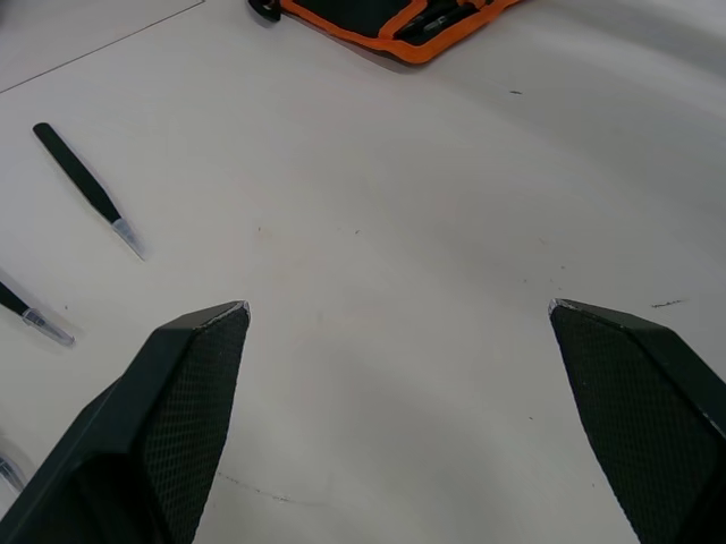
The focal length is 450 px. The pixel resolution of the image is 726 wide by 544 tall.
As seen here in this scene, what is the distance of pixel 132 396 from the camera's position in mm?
61

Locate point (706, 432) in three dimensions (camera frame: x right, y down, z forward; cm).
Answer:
(4.6, 2.2, 5.9)

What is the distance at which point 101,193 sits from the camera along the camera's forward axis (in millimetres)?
226

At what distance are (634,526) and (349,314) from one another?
12.5 cm

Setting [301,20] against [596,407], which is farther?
[301,20]

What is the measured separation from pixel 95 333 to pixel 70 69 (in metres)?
0.215

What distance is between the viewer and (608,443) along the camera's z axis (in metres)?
0.080

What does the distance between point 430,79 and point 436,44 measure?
2.3cm

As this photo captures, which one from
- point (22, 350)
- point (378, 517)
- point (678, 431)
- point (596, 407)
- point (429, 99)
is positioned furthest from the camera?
point (429, 99)

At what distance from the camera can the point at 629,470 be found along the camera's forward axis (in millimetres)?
74

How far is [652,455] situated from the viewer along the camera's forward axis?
6.8 centimetres

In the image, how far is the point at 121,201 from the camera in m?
0.225

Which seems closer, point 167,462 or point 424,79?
point 167,462

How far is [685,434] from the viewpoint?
61 millimetres

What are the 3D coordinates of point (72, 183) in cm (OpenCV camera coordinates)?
(-15.2, -4.6, 23.2)

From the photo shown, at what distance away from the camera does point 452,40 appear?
298 millimetres

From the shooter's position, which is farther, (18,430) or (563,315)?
(18,430)

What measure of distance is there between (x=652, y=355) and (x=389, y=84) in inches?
10.14

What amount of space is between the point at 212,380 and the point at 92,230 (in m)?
0.173

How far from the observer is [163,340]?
0.233 ft

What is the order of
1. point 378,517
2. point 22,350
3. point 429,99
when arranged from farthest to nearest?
point 429,99 > point 22,350 > point 378,517

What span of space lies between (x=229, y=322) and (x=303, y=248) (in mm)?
119

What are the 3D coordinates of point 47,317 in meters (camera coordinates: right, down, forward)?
(-0.132, 0.020, 0.185)
